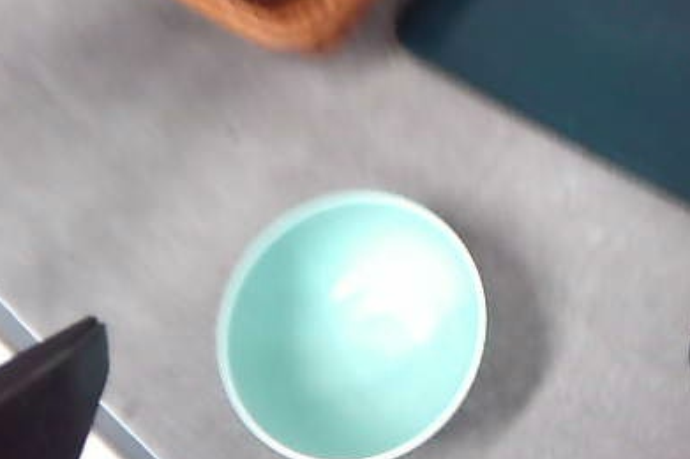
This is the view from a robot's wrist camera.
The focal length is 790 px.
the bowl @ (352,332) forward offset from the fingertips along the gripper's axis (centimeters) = 23.1
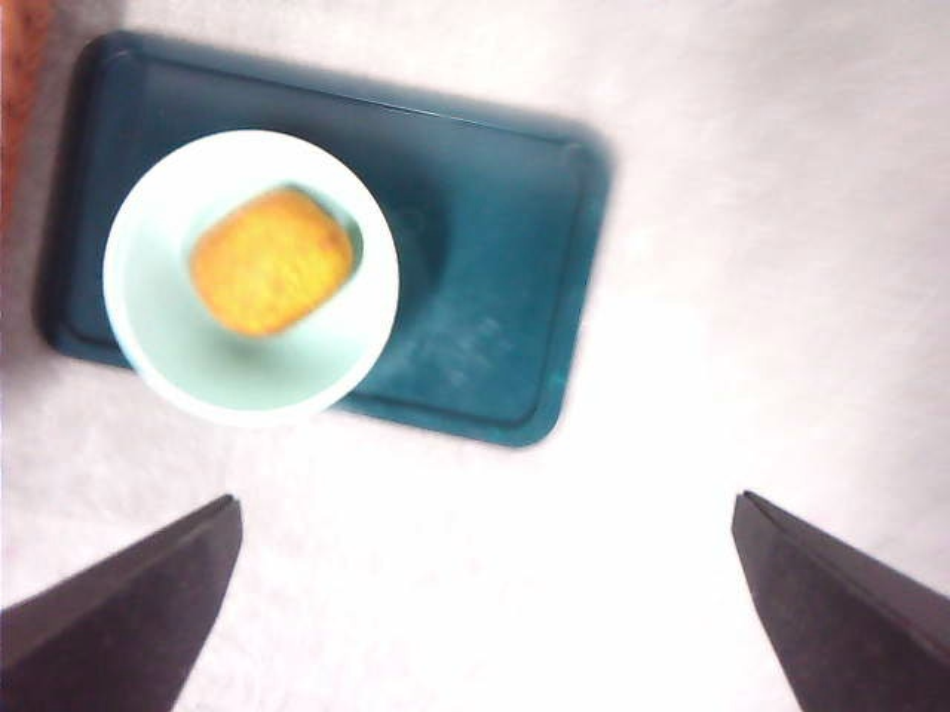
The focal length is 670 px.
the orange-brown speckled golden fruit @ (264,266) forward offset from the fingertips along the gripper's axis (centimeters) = 18.4
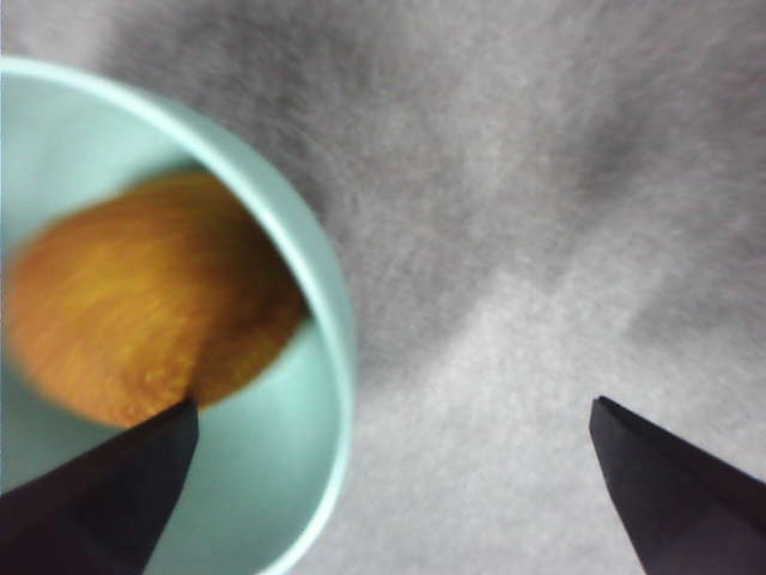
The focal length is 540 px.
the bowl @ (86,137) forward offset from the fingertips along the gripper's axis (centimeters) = 1.8
